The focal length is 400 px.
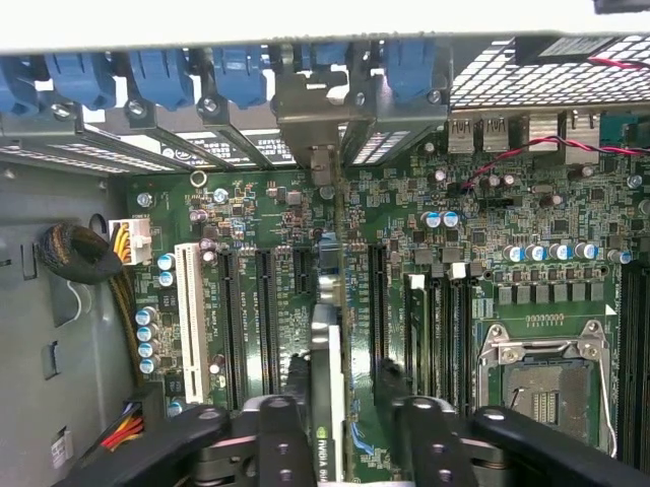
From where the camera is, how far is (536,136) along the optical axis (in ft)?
0.629

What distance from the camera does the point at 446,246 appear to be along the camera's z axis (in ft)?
0.727

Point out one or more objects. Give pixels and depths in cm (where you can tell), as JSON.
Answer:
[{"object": "red wire", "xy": [508, 153]}, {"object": "gpu", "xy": [325, 345]}, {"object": "capacitors", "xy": [435, 218], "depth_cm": 21.6}, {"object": "motherboard", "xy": [508, 204], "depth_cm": 21.4}, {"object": "blue latches", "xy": [240, 76], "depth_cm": 9.6}, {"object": "silvery bracket", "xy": [309, 127], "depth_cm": 11.6}]

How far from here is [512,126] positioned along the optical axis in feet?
0.661

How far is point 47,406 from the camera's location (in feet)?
0.533

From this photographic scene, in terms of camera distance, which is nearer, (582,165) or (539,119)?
(539,119)

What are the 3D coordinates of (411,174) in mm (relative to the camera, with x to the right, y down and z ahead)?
(48, -41, 219)

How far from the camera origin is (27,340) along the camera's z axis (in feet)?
0.504

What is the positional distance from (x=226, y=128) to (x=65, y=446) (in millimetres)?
159

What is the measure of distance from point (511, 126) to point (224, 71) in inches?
6.34

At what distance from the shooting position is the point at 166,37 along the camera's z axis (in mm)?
69

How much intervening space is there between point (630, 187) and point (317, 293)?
7.27 inches

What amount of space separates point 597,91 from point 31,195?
0.767 feet

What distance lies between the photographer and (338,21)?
0.069 m

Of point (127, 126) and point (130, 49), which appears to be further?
point (127, 126)

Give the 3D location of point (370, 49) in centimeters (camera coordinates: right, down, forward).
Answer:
(1.2, -5.2, 10.5)

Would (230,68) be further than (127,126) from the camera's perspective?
No

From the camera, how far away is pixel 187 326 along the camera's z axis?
0.697ft
